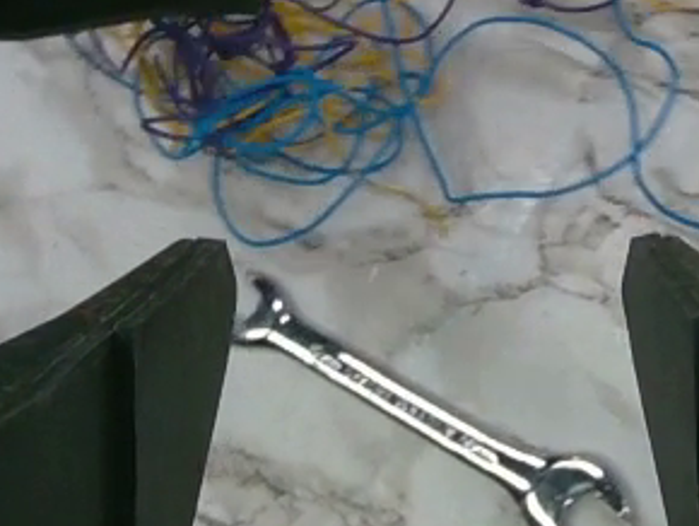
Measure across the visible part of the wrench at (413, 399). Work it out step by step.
Real span ≈ 12.3 cm
Opposite edges: (258, 298), (573, 504)
Span in the image = √((573 − 258)² + (504 − 298)²) = 376 px
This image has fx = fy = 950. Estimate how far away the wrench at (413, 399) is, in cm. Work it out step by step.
Depth = focal length × real span / span in the image = 950 × 12.3 / 376 = 31.1 cm
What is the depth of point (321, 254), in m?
0.32
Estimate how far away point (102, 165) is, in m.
0.36
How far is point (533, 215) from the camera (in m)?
0.30
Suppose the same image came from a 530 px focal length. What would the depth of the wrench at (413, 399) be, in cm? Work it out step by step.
Depth = focal length × real span / span in the image = 530 × 12.3 / 376 = 17.3 cm
